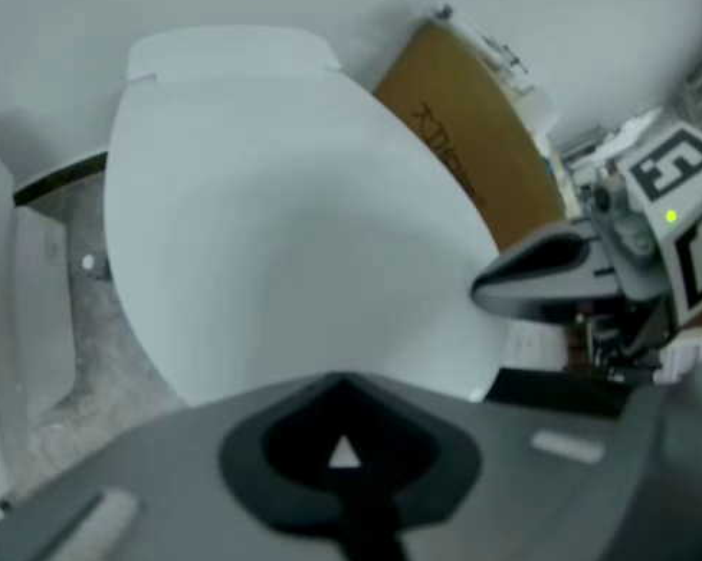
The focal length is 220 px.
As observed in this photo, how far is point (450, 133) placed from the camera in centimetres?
50.7

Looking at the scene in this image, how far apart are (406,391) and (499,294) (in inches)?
3.98

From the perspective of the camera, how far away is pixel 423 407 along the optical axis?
2.73 inches

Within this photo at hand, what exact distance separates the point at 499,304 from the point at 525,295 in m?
0.021

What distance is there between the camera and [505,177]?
1.459ft

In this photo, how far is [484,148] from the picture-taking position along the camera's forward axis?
0.457m

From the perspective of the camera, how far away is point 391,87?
0.583 meters

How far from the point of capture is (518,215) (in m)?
0.453

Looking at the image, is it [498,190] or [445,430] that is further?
[498,190]

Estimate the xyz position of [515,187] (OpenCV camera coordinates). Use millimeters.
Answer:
(405, -220, 435)

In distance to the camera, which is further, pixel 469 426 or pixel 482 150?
pixel 482 150

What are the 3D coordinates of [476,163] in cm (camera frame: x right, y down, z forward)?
(33.8, -30.6, 48.8)

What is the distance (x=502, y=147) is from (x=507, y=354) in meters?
1.422

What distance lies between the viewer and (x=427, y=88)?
49.5 centimetres

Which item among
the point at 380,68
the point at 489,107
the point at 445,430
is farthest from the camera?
the point at 380,68

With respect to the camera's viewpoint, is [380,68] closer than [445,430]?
No

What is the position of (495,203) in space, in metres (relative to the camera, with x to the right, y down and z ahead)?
(0.379, -0.195, 0.490)

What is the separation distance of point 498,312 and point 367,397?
118 millimetres

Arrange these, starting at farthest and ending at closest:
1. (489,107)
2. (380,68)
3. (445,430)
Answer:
1. (380,68)
2. (489,107)
3. (445,430)

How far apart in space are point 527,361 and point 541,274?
6.515 feet

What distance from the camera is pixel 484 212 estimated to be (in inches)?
20.62

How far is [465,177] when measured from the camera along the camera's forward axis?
52.9cm

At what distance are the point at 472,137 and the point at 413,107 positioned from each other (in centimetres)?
23.1
